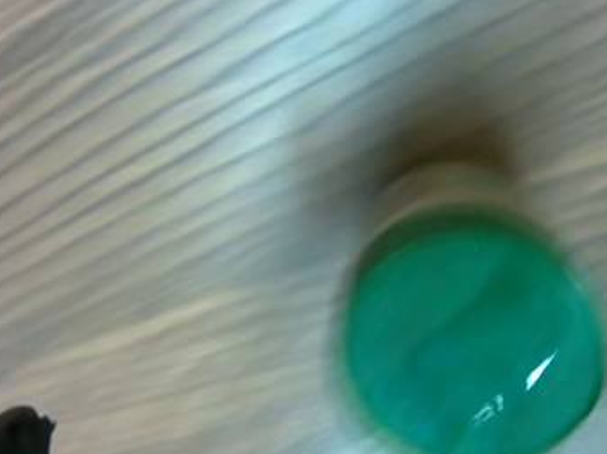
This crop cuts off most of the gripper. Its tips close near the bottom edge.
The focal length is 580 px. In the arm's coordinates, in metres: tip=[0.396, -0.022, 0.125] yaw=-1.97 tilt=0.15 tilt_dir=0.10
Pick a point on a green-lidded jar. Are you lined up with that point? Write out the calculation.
Green-lidded jar: pixel (473, 327)
Going straight down, the gripper lands at: (370, 308)
Error right in the image ≈ 0.026 m
Error up in the image ≈ -0.004 m
Image right, in the arm's axes = (cos(yaw), sin(yaw)) = (cos(-1.97), sin(-1.97)) = (-0.389, -0.921)
Image up, in the arm's axes = (-sin(yaw), cos(yaw)) = (0.921, -0.389)
Move = error right × image right + error up × image up = 0.026 × (-0.389, -0.921) + (-0.004) × (0.921, -0.389) = (-0.014, -0.022) m
Target = tip + move = (0.396, -0.022) + (-0.014, -0.022) = (0.382, -0.044) m
Length of the move = √((-0.014)² + (-0.022)²) = 0.026 m
Lined up (within 0.02 m)? 0.026 ≥ 0.02, so no
